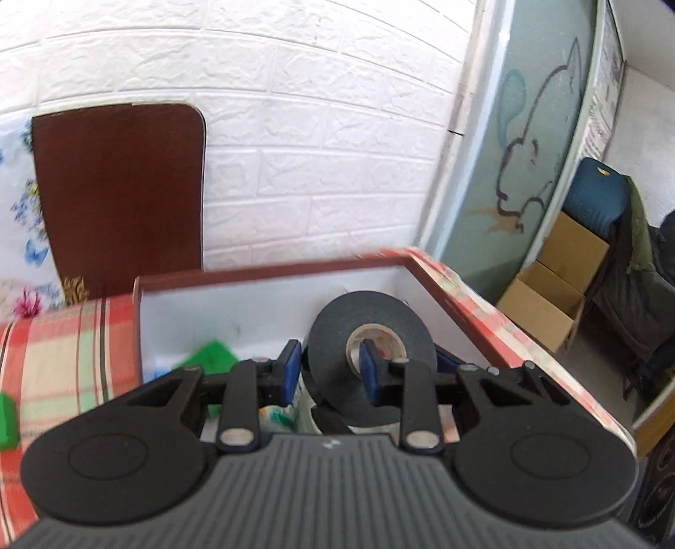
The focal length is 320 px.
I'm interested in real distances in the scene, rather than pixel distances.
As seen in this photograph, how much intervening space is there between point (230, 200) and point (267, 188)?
5.7 centimetres

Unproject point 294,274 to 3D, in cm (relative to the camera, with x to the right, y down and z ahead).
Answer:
(-3.2, 0.2, 29.3)

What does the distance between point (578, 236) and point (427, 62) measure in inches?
46.59

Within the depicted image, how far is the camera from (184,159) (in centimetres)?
32.0

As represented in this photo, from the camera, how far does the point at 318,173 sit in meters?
0.467

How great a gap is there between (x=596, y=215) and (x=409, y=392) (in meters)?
1.513

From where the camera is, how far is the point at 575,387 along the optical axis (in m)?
0.343

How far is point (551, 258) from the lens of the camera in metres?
1.226

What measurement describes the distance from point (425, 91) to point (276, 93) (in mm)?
293

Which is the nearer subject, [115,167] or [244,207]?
[115,167]

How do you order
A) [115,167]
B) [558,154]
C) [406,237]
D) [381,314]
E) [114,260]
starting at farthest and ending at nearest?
[558,154]
[406,237]
[114,260]
[115,167]
[381,314]

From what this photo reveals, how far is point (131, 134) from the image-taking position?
26.7cm

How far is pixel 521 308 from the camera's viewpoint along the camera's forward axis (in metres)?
1.012

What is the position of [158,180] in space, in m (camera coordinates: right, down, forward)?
(-0.196, -0.106, 0.314)

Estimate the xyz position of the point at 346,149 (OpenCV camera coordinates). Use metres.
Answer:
(0.028, -0.193, 0.470)

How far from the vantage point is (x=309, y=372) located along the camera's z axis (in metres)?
0.141

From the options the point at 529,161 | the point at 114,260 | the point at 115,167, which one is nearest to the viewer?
the point at 115,167

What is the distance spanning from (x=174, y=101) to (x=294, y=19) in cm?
18.5

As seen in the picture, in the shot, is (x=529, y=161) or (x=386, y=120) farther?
(x=529, y=161)

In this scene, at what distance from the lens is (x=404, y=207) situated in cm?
62.7

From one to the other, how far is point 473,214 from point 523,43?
1.631ft

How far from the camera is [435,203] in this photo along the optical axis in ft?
2.132

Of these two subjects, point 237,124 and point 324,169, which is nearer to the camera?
point 237,124
